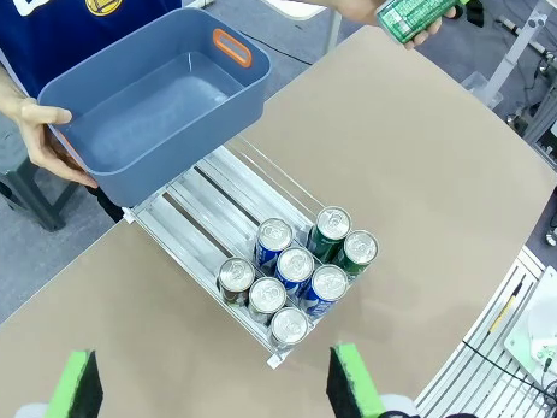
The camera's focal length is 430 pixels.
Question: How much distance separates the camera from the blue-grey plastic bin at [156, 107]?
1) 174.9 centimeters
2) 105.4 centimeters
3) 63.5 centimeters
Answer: 3) 63.5 centimeters

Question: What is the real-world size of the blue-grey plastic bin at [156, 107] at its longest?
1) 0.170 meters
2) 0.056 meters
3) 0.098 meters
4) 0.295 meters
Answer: 4) 0.295 meters

